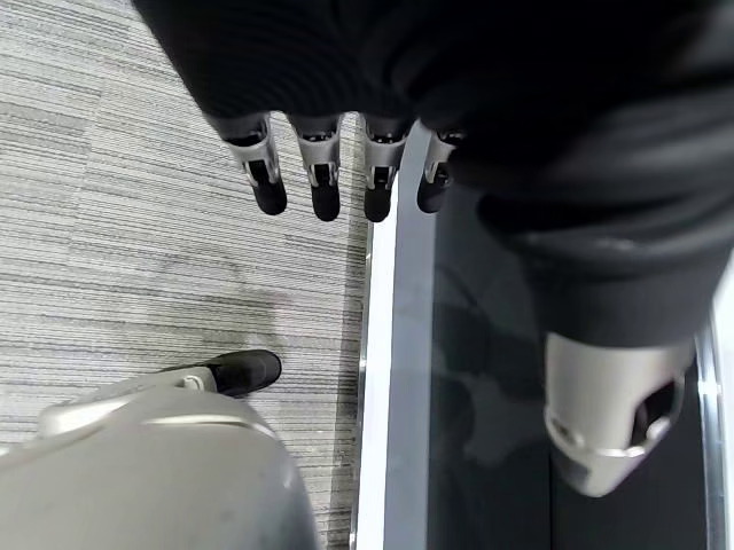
Please report the distance between the lens and pixel x=246, y=449. Tell me briefly.
Answer:
I'd say 0.113 metres.
Which one is farther, camera-wise: pixel x=276, y=529 or pixel x=294, y=229? Tell me briefly.
Answer:
My answer is pixel x=294, y=229.
Of pixel x=185, y=336 and pixel x=395, y=125, which has the smaller depth? Tell me briefly.
Answer:
Pixel x=395, y=125, by the look of it.
Find the distance between pixel x=326, y=193 and the camera. Tell me briefly.
Answer:
Somewhere near 0.185 metres.
Give me the depth of pixel x=69, y=248. Tell me briefly.
Answer:
That's 0.526 metres.
